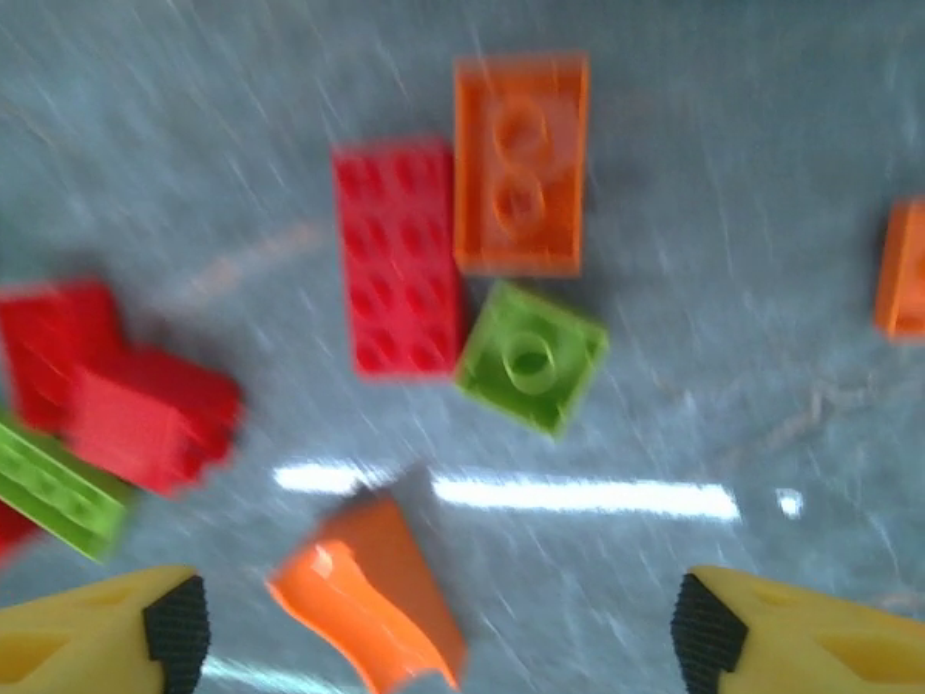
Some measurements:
If this photo were rotated 90 degrees clockwise, would the red lego at x=391, y=184 end up below or above the small lime green lego at x=531, y=354?
Above

If motion from the red lego at x=391, y=184's position to the small lime green lego at x=531, y=354's position continued one more equal step, would it end up to the right or left of the small lime green lego at x=531, y=354?
Right

